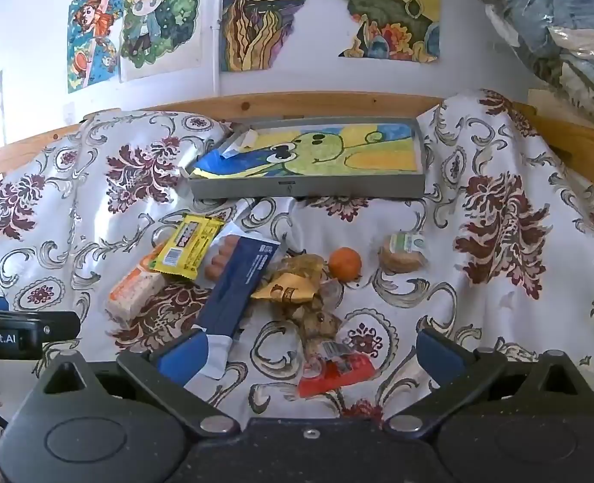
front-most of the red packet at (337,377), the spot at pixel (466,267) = The red packet at (337,377).
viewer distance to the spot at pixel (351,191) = 41.3cm.
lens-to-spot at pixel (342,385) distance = 21.5cm.
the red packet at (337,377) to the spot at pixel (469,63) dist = 76.0cm.
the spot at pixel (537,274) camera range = 22.5cm.
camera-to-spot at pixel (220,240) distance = 39.0cm.
